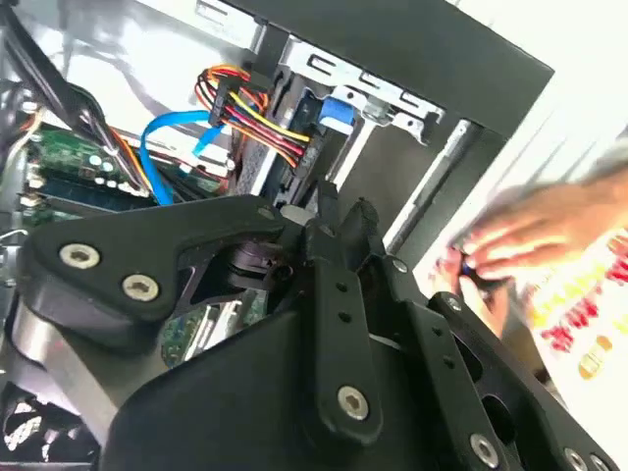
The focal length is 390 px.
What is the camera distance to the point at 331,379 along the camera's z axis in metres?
0.064

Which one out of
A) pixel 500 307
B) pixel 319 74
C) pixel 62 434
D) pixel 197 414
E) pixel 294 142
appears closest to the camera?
pixel 197 414

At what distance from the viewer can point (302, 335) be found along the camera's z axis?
0.080 m

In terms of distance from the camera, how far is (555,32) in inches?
12.93

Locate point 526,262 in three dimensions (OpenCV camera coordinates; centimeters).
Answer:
(21.9, 2.9, 39.6)

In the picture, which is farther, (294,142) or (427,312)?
(294,142)

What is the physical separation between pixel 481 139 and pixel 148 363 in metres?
0.177

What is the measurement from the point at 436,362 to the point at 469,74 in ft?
0.444

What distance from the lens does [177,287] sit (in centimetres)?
7.4

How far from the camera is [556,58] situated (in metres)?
0.342

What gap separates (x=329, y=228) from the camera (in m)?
0.124

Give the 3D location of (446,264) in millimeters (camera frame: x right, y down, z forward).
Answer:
(156, 35, 448)

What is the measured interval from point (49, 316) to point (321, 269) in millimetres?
55

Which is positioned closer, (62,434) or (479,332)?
(479,332)

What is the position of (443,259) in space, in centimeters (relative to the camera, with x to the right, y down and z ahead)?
(15.2, 3.0, 45.1)

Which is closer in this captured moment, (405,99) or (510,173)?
(405,99)

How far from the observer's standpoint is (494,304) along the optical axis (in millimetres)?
434

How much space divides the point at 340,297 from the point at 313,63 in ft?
0.365

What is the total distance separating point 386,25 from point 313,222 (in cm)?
8.8

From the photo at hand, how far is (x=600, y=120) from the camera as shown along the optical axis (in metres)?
0.381

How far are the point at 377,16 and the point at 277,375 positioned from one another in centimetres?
14.0

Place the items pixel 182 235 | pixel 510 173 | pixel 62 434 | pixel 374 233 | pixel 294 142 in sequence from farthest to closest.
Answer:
pixel 510 173 → pixel 62 434 → pixel 294 142 → pixel 374 233 → pixel 182 235

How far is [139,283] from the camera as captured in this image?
0.069 meters
